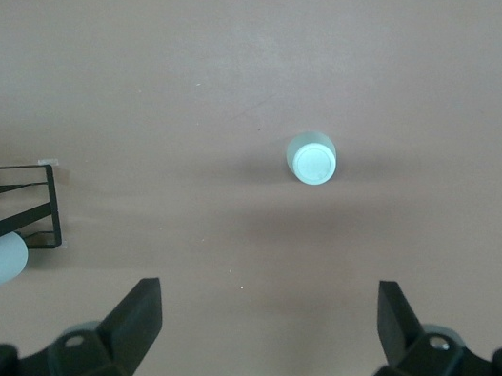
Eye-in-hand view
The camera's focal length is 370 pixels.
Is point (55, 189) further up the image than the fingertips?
yes
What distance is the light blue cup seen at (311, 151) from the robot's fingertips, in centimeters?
32.4 cm
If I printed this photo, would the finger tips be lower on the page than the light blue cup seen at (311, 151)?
yes
